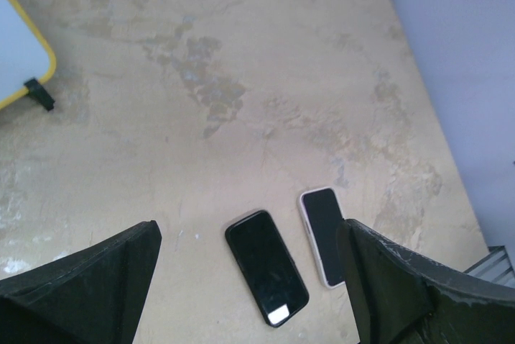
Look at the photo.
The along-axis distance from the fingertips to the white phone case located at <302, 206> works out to 20.8 cm.
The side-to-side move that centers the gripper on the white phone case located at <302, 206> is 6.5 cm to the right.
